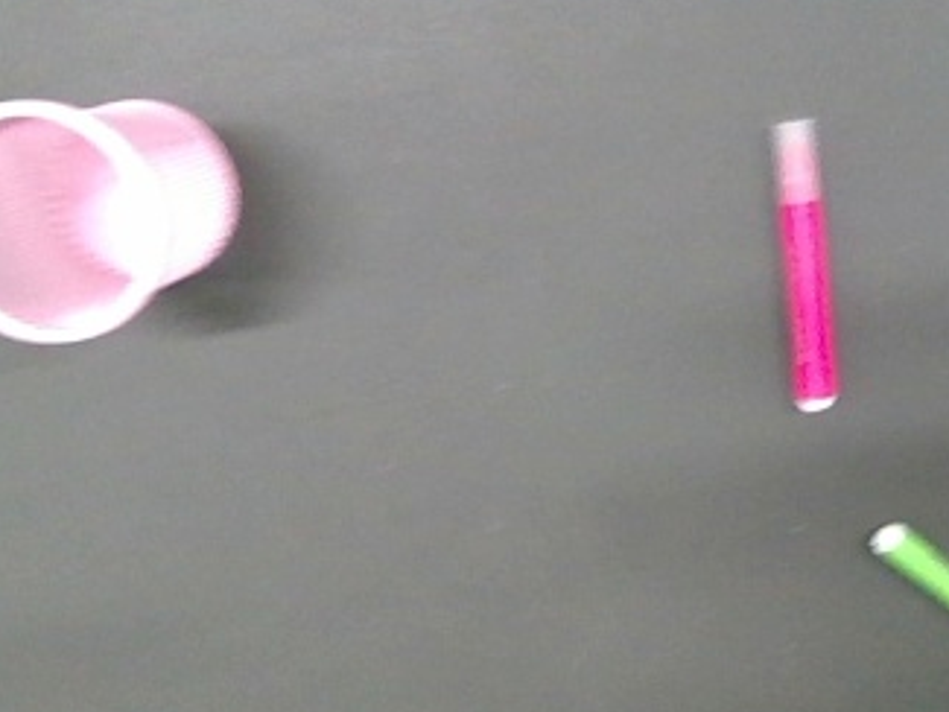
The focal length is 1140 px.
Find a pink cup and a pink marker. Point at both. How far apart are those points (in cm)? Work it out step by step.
Pink cup: at (56, 214), depth ≈ 50.0 cm
Pink marker: at (795, 144), depth ≈ 50.1 cm
Offset in the image plane ≈ 32.9 cm
Depth offset = 50.1 - 50.0 = 0.1 cm
Total distance = √(offset in the image plane² + depth offset²) = √(32.9² + 0.1²) = 32.9 cm
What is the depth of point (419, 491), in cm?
55.0
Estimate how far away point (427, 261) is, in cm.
51.8
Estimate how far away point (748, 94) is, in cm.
49.7
